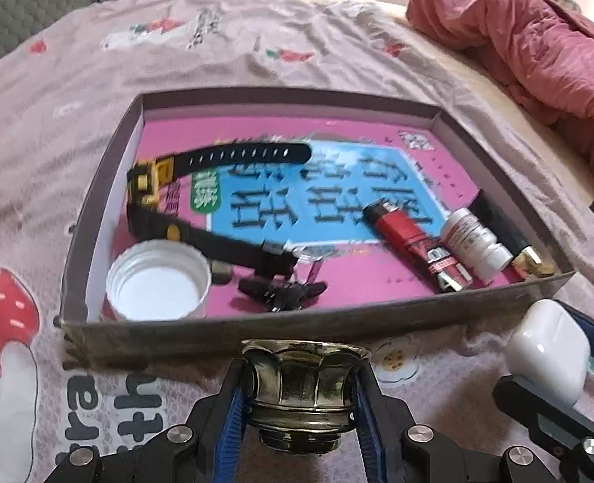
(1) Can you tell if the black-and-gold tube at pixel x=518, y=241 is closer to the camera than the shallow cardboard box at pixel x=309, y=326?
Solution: No
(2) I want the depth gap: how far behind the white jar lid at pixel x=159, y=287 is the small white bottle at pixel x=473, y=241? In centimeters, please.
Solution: 4.1
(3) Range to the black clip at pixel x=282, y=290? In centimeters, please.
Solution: 15.8
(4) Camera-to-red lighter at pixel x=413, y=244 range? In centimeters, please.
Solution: 19.4
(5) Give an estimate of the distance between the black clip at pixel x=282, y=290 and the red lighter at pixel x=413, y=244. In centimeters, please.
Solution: 8.7
